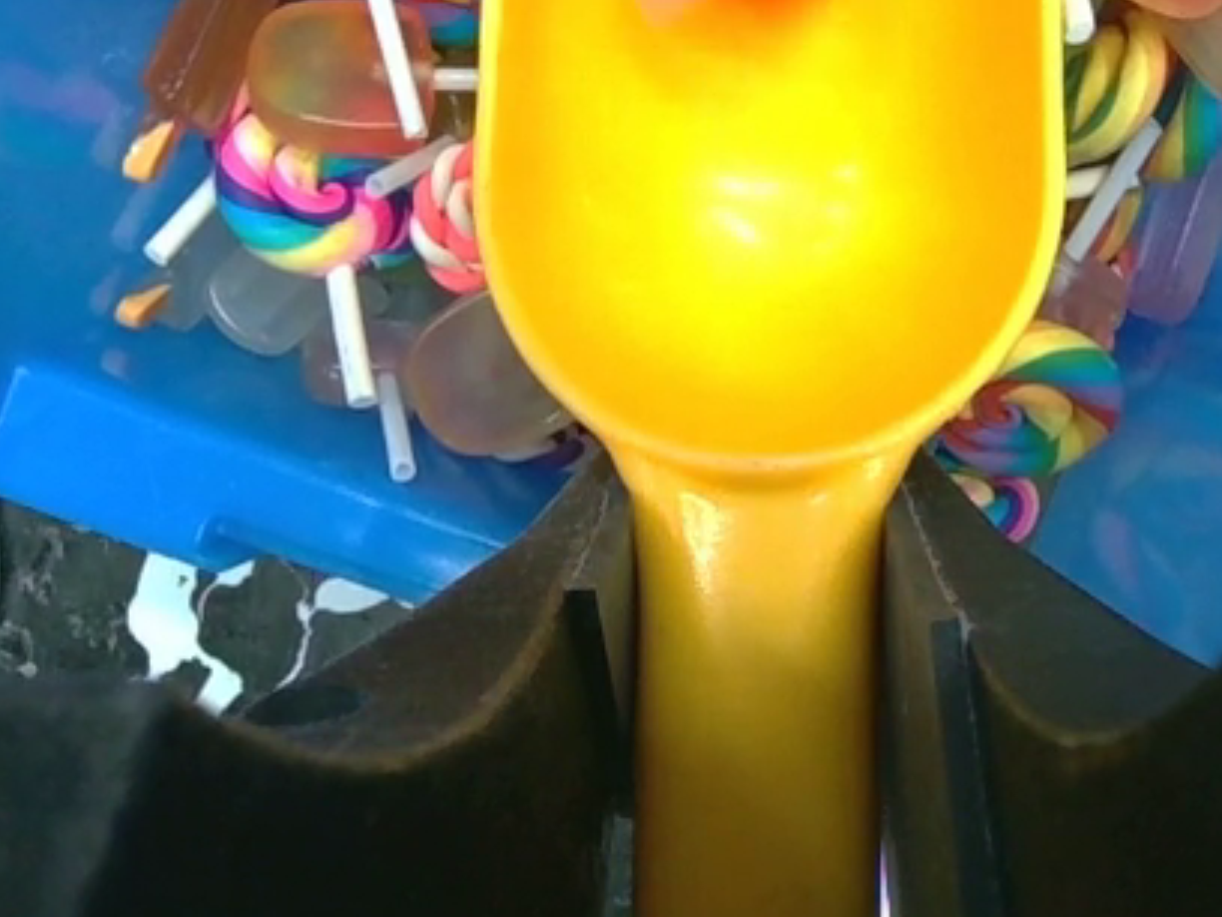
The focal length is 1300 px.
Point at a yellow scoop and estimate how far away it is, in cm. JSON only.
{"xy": [765, 178], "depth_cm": 14.7}
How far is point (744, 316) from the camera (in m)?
0.139
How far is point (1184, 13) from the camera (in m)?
0.136
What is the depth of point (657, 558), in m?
0.117
